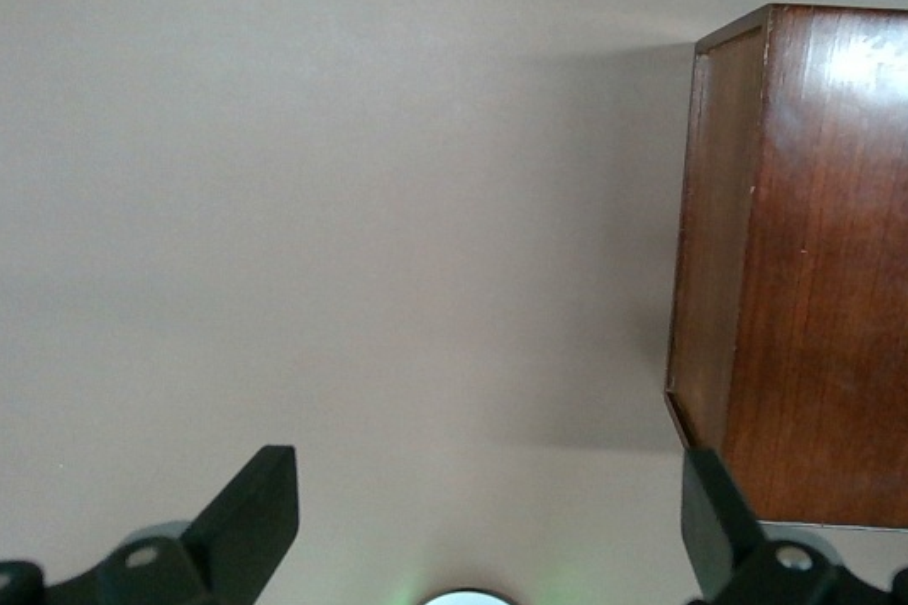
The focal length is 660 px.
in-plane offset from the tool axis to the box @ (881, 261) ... 23.4 centimeters to the right; 2.2 centimeters up
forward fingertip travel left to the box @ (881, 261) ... 25.6 centimeters
